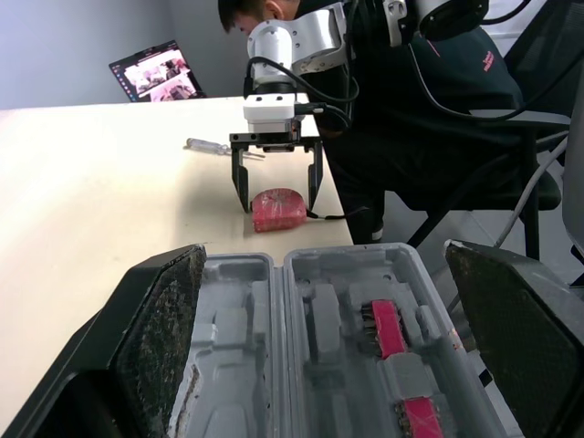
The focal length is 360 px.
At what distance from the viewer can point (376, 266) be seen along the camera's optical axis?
319mm

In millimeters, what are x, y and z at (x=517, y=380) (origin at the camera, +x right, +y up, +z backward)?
(44, -32, -71)

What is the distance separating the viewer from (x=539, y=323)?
2.54 inches

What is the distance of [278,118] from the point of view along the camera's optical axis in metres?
0.33

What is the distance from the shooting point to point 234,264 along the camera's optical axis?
12.61 inches

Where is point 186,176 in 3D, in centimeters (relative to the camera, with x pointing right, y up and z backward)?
(-14.0, 5.3, -46.9)

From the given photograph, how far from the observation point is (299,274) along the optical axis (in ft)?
1.03

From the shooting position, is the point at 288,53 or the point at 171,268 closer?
the point at 171,268

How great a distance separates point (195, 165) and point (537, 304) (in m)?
0.47

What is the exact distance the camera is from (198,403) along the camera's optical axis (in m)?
0.23

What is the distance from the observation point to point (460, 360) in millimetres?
235

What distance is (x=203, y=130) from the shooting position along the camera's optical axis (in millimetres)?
584

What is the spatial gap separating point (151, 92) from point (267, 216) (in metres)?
0.77

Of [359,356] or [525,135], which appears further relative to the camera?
[525,135]

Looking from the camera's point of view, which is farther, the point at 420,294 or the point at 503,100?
the point at 503,100

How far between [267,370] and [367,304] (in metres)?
0.09

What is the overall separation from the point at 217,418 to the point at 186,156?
376 mm

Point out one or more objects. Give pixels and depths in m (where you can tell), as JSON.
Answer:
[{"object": "seated person", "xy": [437, 82]}, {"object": "laptop", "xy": [156, 70], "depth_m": 1.000}]
